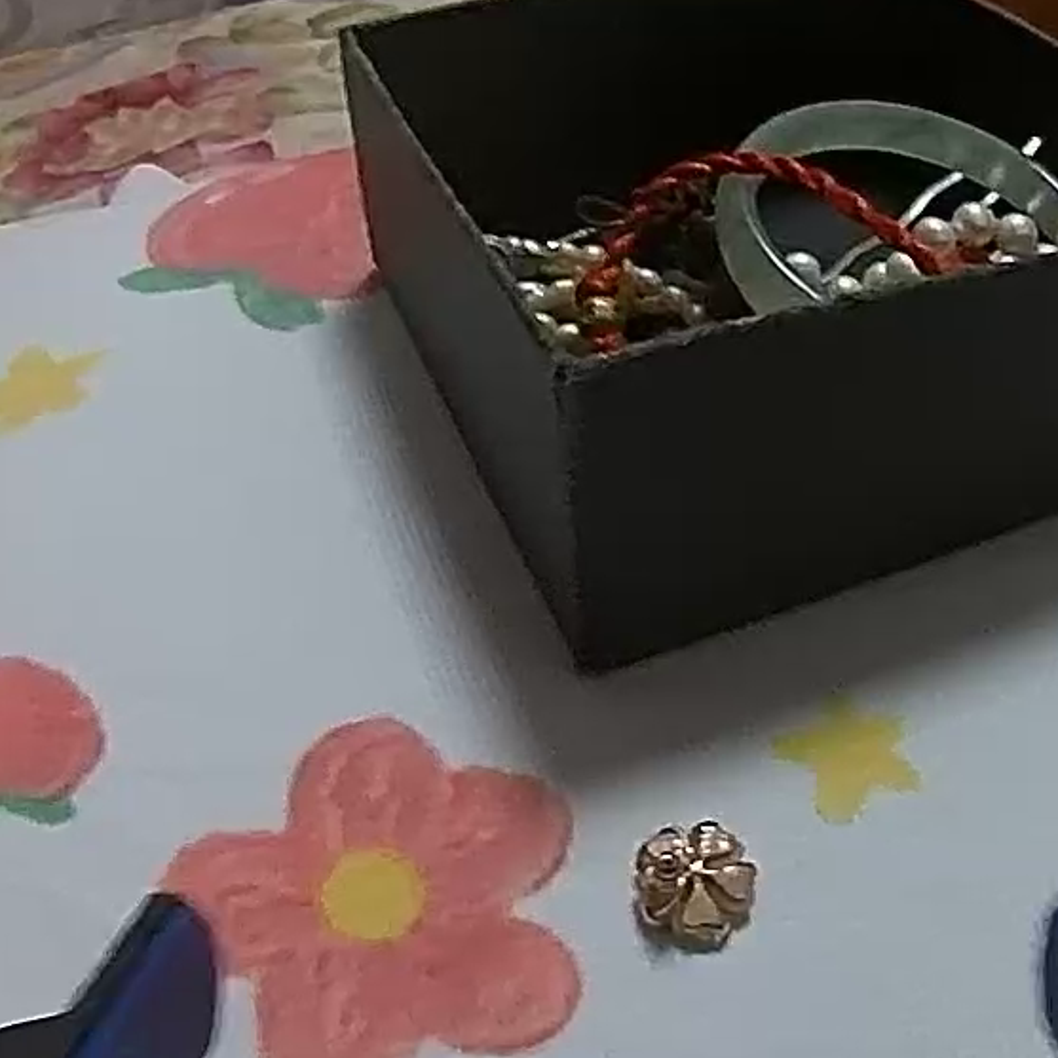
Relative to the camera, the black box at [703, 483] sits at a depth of 5.9 in.
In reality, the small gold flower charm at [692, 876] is 0.6 in wide.
